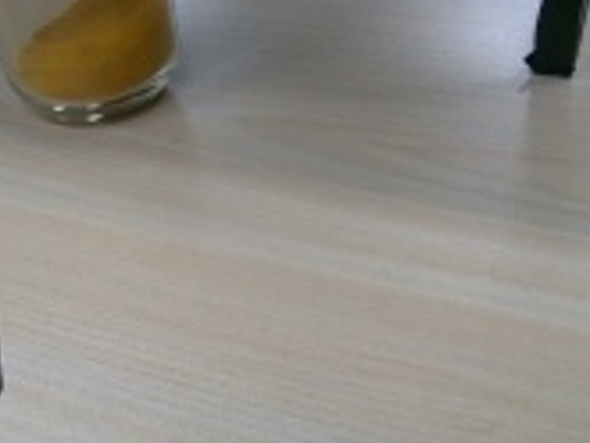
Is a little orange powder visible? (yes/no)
Yes.
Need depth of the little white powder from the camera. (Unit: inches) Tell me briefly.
I'd need a view that shows the little white powder, and this one doesn't.
